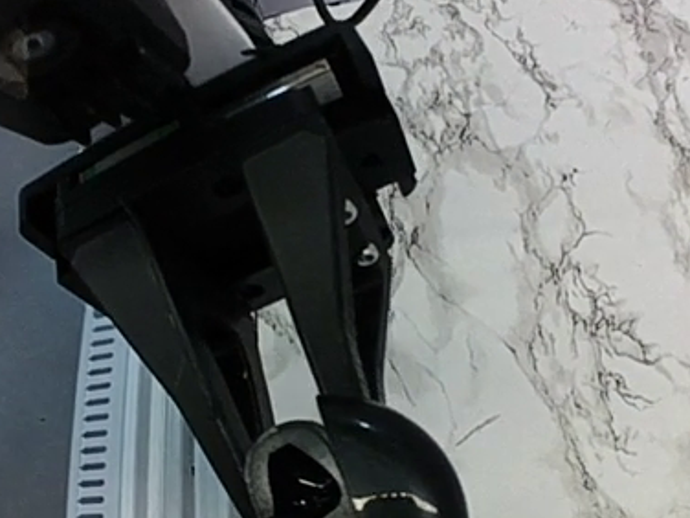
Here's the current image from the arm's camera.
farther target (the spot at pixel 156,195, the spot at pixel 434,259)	The spot at pixel 434,259
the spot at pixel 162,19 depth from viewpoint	3.9in
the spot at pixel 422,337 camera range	14.5in
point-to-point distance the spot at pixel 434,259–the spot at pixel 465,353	2.6in
